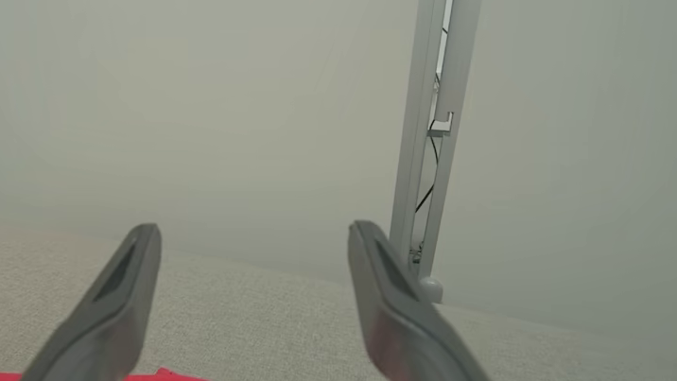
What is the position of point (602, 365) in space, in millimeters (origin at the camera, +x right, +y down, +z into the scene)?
(204, 138, 406)

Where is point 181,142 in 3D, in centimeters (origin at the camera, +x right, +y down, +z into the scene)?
(-26.0, -8.1, 74.0)

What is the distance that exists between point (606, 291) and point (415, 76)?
405 mm

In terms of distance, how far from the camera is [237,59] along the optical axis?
68.8cm

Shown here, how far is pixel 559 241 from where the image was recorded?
2.349 ft

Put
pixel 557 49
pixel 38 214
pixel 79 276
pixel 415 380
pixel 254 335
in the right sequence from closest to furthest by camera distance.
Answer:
pixel 415 380, pixel 254 335, pixel 79 276, pixel 557 49, pixel 38 214

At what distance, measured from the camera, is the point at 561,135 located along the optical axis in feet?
2.204

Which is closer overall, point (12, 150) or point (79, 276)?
point (79, 276)

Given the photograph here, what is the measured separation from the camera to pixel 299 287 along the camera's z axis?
1.522 feet

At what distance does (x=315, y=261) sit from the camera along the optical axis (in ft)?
2.540

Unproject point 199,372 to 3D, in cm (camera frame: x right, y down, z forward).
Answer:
(-9.6, 12.6, 30.9)

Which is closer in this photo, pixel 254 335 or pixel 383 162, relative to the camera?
pixel 254 335

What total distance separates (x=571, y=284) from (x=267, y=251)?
0.450 metres

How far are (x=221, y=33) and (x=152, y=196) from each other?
305mm

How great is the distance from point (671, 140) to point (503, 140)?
0.189m

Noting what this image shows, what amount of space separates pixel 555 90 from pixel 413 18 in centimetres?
20.2

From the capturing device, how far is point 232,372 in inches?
12.38

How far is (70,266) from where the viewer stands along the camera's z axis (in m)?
0.433

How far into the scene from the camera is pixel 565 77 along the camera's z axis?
649 millimetres

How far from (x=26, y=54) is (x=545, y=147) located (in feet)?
2.719

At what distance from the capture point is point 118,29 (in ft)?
2.282

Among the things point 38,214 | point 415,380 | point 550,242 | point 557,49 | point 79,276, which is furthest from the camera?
point 38,214

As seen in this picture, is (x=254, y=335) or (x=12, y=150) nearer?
(x=254, y=335)
